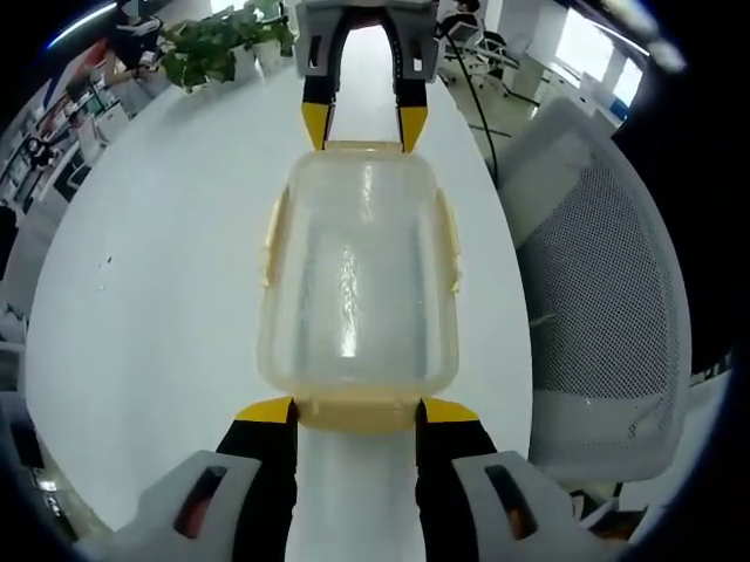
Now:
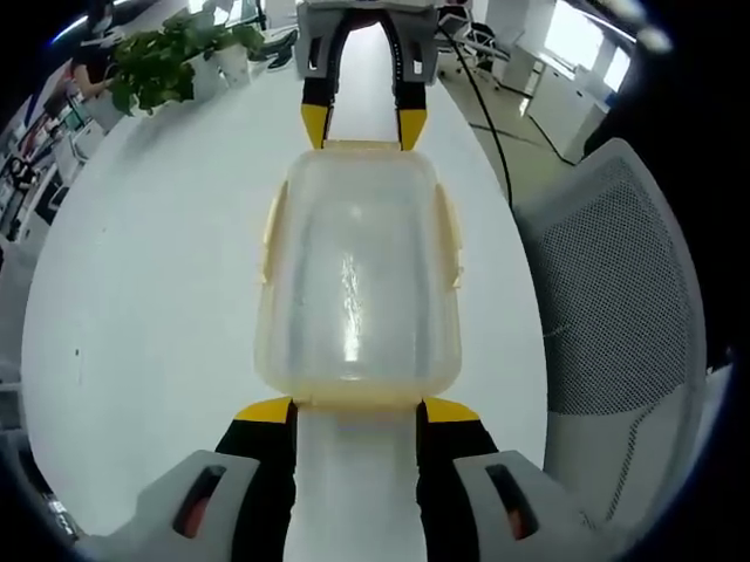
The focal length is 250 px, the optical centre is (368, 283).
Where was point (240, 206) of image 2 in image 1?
[281, 146]
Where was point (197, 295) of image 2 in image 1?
[243, 195]
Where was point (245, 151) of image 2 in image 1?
[284, 116]
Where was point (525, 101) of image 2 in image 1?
[533, 108]
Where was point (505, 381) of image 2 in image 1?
[476, 258]
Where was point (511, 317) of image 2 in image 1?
[479, 218]
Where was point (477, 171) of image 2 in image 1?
[458, 135]
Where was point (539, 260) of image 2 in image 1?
[507, 195]
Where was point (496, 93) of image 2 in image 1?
[504, 99]
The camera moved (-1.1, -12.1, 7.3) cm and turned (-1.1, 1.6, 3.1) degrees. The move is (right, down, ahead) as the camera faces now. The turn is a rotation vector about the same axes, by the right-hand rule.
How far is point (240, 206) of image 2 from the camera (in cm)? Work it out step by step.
In image 1: (281, 146)
Lens distortion: too large to triangulate
Estimated depth ~ 23.9 cm
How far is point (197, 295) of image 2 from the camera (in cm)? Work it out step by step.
In image 1: (243, 195)
Lens distortion: too large to triangulate
Estimated depth ~ 19.9 cm
